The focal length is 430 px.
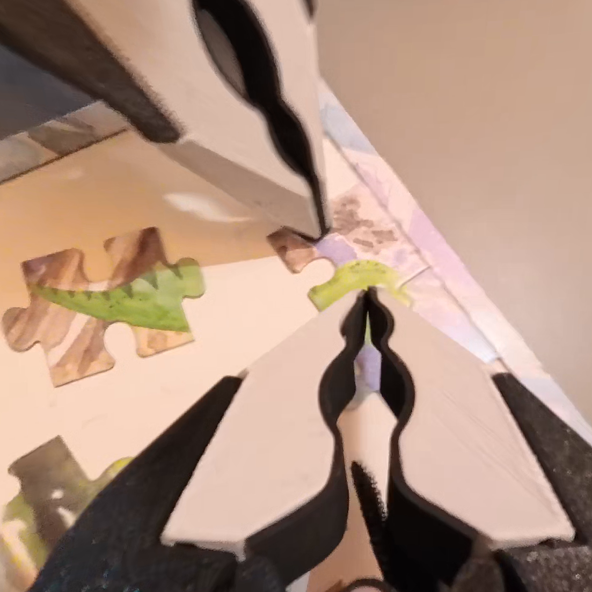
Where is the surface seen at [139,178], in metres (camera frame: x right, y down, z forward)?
(-0.057, -0.043, 0.185)

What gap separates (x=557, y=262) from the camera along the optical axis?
0.171m

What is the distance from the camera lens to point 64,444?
0.152m

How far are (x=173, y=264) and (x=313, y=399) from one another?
0.335 ft

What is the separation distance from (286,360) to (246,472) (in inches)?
1.25

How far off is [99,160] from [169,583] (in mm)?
166

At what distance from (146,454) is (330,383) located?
38mm

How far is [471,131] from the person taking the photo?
0.193 metres

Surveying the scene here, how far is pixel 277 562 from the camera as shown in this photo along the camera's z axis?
6.6cm

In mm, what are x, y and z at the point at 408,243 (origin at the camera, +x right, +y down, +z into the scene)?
(47, -21, 175)

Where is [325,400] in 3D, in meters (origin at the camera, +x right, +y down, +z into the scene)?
(0.007, 0.022, 0.089)

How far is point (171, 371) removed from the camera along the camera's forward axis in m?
0.160

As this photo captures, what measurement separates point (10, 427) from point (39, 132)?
110mm

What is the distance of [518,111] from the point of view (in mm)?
197

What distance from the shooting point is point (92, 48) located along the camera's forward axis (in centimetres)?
10.3

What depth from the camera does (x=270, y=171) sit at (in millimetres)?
137

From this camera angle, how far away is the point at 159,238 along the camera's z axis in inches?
6.94
